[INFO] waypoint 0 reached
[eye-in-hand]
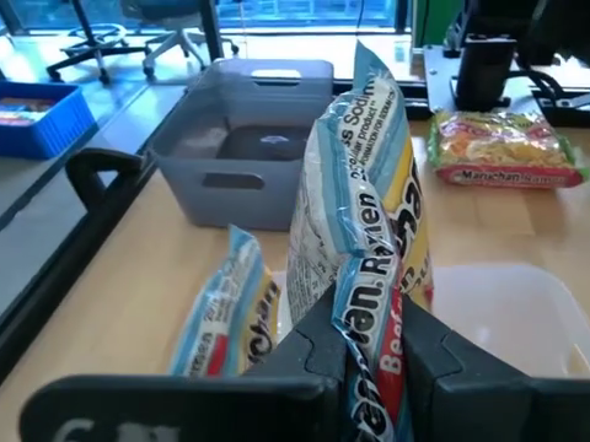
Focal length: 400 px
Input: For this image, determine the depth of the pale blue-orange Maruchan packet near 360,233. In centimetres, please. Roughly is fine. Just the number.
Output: 9
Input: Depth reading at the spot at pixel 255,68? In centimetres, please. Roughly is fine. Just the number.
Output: 46
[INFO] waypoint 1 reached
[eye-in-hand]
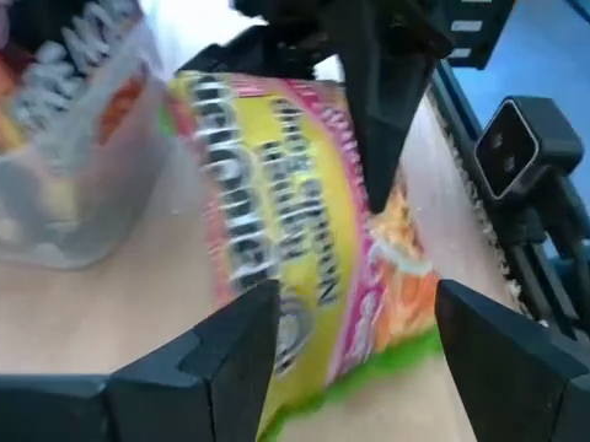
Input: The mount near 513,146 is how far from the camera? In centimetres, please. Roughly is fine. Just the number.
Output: 20
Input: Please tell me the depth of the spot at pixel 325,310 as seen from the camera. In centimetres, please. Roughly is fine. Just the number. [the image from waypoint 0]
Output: 8
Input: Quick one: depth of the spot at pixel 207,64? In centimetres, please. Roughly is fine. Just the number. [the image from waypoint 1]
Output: 20
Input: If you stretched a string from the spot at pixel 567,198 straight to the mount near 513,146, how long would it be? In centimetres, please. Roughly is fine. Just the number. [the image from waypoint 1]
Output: 4
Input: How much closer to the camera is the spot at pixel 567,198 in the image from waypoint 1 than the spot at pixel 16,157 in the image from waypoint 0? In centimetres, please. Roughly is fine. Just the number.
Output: 196
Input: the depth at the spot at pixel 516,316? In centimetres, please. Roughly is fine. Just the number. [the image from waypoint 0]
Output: 28
